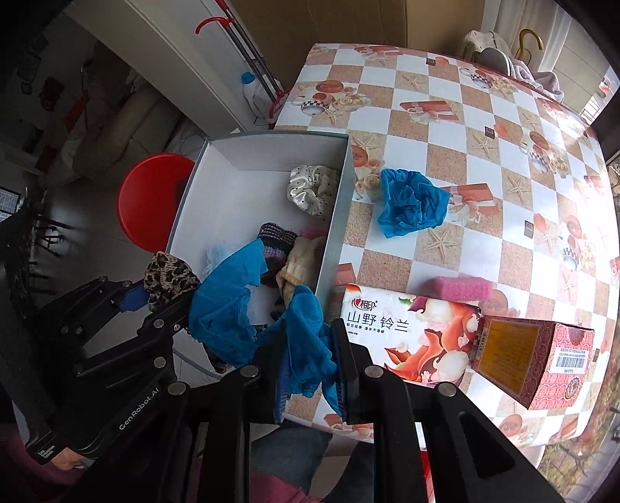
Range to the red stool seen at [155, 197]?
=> 60.1 centimeters
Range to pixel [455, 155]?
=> 29.2 centimeters
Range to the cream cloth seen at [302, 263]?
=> 24.8 centimeters
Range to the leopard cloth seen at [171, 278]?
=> 13.4 centimeters
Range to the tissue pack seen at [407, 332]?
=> 22.0 centimeters
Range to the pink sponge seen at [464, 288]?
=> 23.0 centimeters
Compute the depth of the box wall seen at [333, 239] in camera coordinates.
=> 24.2 centimeters
